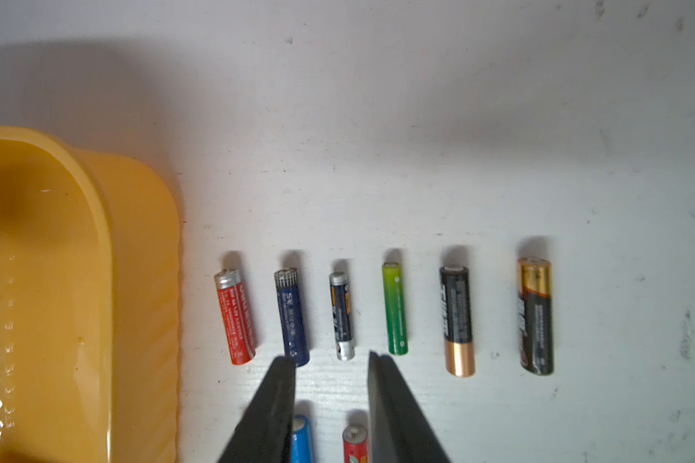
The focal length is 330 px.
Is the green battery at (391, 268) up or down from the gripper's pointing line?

Move down.

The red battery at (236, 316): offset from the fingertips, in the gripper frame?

Move the gripper 2.0 inches to the left, 2.1 inches down and 2.7 inches forward.

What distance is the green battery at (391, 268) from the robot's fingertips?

3.2 inches, roughly.

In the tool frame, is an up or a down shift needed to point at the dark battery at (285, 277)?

It's down in the gripper's frame.

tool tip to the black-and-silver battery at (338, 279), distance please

It measures 3.1 inches.

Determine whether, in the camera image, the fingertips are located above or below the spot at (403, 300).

In the camera image, the fingertips are below the spot at (403, 300).

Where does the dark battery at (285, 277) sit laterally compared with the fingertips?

I'd say 0.9 inches to the left.

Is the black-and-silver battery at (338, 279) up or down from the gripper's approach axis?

Shift down.

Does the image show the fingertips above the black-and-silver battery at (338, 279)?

No.

